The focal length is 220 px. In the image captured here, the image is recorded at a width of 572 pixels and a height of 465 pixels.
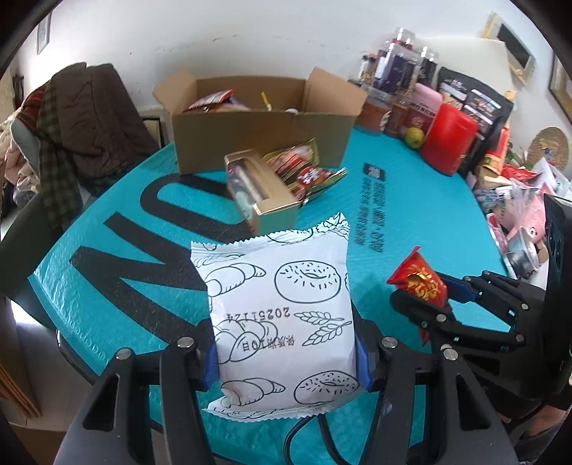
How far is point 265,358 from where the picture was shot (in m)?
0.075

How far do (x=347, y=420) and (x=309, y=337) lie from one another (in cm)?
10.7

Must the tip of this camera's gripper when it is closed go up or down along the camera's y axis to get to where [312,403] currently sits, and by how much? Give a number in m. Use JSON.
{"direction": "down", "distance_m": 0.037}

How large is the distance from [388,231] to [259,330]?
0.699 feet

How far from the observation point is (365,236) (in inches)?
9.05

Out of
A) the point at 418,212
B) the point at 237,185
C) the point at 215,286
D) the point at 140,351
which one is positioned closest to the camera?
the point at 215,286

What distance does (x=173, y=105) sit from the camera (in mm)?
199

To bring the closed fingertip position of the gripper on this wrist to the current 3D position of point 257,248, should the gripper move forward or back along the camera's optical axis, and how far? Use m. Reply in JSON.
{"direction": "back", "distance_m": 0.028}

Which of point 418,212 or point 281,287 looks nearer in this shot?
point 281,287

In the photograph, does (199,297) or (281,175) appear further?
(281,175)

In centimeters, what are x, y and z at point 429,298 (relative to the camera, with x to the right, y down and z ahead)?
(10.7, 4.2, 13.4)

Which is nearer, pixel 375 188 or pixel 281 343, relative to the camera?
pixel 281 343

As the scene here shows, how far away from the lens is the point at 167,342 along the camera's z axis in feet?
0.446

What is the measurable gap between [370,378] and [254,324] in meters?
0.048

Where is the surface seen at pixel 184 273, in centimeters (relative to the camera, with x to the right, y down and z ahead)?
(-8.8, 2.7, 17.6)

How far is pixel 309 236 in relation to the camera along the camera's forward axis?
0.357 feet

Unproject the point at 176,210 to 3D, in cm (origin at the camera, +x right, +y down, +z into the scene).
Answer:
(-12.0, -3.5, 21.9)

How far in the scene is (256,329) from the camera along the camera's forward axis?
78mm

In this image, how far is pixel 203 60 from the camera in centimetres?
51.4

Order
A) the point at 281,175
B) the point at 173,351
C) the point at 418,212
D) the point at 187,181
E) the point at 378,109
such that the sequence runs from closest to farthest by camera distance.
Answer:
the point at 173,351
the point at 281,175
the point at 187,181
the point at 418,212
the point at 378,109

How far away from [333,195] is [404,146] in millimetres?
326

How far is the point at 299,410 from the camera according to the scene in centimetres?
8.0

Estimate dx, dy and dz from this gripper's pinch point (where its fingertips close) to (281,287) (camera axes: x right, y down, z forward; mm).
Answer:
(-1, -17, -45)

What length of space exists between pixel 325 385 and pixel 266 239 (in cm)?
7.4

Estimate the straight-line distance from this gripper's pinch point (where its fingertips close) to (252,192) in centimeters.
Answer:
9.9

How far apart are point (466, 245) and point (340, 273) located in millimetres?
296

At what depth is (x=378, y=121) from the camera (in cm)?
39.2
